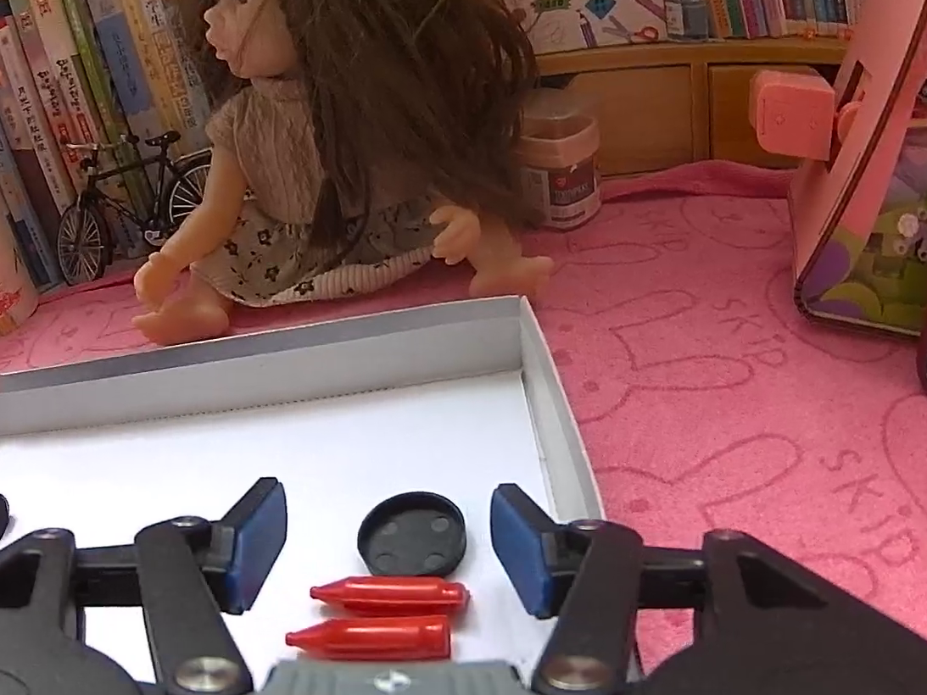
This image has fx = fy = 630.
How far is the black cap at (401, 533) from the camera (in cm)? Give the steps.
True size ≈ 3.4 cm
Edges: (358, 532), (466, 535)
Size in the image = √((466 - 358)² + (535 - 532)²) = 108 px
Depth = focal length × true size / size in the image = 630 × 3.4 / 108 = 19.8 cm
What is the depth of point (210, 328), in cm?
32.0
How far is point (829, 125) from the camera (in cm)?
21.8
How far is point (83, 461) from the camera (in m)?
0.251
